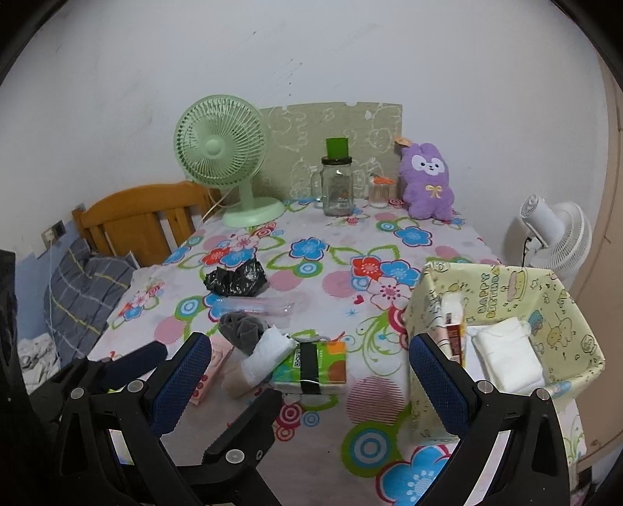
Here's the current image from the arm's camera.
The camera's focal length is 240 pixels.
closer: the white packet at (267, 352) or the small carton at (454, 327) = small carton
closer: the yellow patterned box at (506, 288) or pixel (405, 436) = pixel (405, 436)
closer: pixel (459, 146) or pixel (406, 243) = pixel (406, 243)
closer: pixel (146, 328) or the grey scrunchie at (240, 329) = grey scrunchie at (240, 329)
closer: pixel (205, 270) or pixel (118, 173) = pixel (205, 270)
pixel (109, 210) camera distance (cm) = 76.2
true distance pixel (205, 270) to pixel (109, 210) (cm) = 80.6
